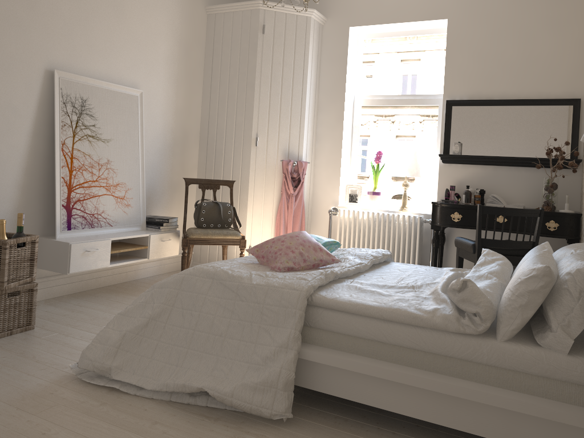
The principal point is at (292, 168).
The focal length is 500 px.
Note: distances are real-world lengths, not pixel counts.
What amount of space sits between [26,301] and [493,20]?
4158mm

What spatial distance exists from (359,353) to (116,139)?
2.71 meters

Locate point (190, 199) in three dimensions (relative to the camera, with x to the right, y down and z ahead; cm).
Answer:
(-99, 31, 491)

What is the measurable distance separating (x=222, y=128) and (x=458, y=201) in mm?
2270

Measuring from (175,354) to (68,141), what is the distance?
1.98 m

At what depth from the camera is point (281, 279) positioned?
2.23 m

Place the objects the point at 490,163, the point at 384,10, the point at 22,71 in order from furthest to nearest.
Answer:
the point at 384,10 > the point at 490,163 > the point at 22,71

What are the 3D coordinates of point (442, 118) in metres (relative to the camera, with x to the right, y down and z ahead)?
(1.36, -0.45, 4.57)

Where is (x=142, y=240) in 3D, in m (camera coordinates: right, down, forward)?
(-1.19, 0.58, 3.99)

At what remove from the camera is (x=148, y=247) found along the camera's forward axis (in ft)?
13.0

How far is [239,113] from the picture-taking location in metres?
4.79

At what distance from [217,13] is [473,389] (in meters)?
4.17

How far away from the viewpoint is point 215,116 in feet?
16.1

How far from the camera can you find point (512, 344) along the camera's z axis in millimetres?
1799

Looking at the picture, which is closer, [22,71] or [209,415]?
[209,415]

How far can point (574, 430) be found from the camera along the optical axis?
165 centimetres

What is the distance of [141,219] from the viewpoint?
4.13 meters

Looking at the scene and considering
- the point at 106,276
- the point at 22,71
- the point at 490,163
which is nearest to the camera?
the point at 22,71

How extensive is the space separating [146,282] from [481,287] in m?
2.98

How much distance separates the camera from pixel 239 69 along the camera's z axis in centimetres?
482

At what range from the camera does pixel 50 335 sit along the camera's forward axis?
283cm

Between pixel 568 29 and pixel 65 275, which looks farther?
pixel 568 29
